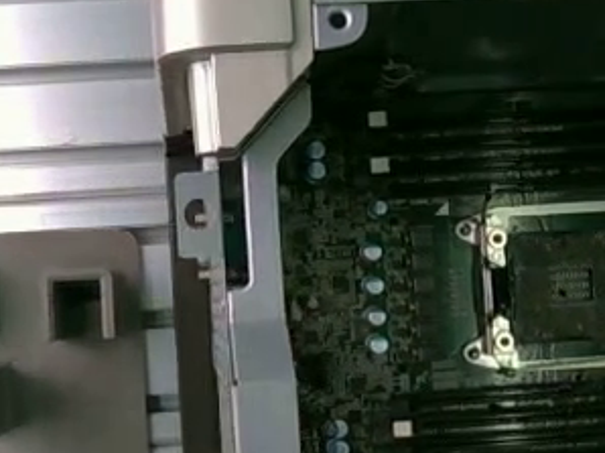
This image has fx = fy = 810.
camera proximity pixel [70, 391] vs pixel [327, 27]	pixel [327, 27]
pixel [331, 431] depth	35.9 centimeters
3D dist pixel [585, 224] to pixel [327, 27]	20.9 centimeters
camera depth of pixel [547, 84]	38.9 centimeters
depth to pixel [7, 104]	37.2 centimeters
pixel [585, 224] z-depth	38.6 centimeters
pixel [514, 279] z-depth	37.7 centimeters
